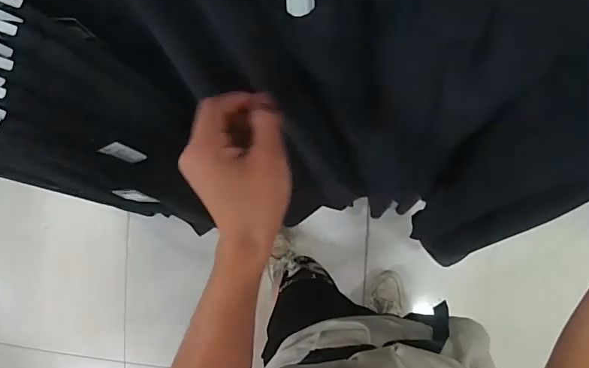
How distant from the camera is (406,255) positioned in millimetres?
1434

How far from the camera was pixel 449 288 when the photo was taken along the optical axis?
1.428m

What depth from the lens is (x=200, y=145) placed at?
1.046 feet

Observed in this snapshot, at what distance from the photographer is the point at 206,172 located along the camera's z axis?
326 millimetres

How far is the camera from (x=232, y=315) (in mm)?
344

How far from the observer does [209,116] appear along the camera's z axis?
0.326 meters

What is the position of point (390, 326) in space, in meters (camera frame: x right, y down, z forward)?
(0.108, 0.155, 0.492)

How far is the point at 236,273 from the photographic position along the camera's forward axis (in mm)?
343

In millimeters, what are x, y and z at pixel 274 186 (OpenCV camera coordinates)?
(-15, 2, 334)

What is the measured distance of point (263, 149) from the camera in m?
0.329

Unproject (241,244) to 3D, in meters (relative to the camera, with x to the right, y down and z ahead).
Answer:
(-0.039, 0.044, 0.340)

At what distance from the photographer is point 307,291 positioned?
78.1cm
